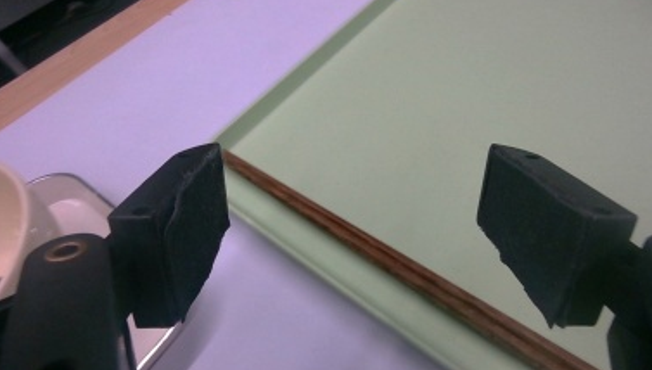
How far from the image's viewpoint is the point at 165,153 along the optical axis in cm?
26.2

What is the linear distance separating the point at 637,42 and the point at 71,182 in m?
0.39

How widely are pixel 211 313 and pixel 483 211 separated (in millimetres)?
144

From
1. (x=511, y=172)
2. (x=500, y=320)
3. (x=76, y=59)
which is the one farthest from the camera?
(x=76, y=59)

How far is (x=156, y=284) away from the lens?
0.249ft

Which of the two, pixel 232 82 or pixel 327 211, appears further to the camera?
pixel 232 82

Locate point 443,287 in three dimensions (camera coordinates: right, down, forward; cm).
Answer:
(5.5, 4.8, 17.5)

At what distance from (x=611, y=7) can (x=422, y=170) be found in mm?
218

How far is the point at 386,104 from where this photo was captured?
257mm

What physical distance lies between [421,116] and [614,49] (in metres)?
0.15

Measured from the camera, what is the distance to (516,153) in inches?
3.87

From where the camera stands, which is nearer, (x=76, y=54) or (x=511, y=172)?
(x=511, y=172)

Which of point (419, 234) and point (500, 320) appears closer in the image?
point (500, 320)

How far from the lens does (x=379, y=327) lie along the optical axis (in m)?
0.18

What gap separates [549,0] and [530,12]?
23 mm

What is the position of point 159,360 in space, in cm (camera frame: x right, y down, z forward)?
(-8.0, 8.5, 18.1)

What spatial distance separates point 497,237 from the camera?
101 millimetres

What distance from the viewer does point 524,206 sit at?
3.53 inches

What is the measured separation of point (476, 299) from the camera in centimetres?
17.0

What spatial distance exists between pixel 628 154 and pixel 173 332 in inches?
10.38

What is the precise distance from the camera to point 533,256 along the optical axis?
0.09 metres

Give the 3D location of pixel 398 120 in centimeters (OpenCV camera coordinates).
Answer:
(4.8, -4.3, 24.7)

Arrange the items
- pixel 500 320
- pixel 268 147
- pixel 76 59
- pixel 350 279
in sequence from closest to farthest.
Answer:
pixel 500 320 < pixel 350 279 < pixel 268 147 < pixel 76 59
